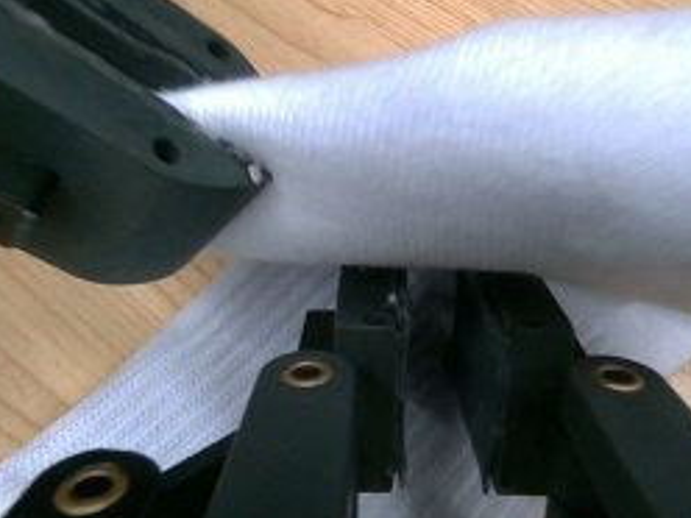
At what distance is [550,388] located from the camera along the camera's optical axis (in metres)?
0.07

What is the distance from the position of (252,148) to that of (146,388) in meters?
0.06

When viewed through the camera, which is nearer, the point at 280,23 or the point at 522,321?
the point at 522,321

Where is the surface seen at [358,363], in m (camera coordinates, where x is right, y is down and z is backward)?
(0.002, 0.013, -0.074)

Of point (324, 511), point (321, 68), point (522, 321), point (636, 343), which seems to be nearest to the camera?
point (324, 511)

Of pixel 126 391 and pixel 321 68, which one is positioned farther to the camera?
pixel 321 68

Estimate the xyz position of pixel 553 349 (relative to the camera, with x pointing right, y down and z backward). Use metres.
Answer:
(0.025, 0.011, -0.071)

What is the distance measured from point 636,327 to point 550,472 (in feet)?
0.13

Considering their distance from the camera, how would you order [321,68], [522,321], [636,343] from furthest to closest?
[321,68]
[636,343]
[522,321]

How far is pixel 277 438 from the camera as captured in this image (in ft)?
0.19

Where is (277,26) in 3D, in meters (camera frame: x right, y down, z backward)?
(-0.018, -0.061, -0.161)

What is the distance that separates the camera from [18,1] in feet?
0.20

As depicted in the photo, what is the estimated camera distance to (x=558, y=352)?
0.07 meters

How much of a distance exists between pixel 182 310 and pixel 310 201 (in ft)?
0.18

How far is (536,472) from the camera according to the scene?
0.249 ft

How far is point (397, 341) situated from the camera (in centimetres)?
7.4

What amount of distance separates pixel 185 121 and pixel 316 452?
0.118 ft

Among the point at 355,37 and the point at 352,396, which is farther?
the point at 355,37

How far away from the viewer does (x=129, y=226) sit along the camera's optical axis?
0.06 metres

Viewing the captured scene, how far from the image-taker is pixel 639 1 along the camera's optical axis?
160 millimetres

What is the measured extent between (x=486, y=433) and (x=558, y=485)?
0.01m

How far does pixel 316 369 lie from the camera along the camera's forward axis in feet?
0.23

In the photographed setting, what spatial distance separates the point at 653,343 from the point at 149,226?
0.273 ft
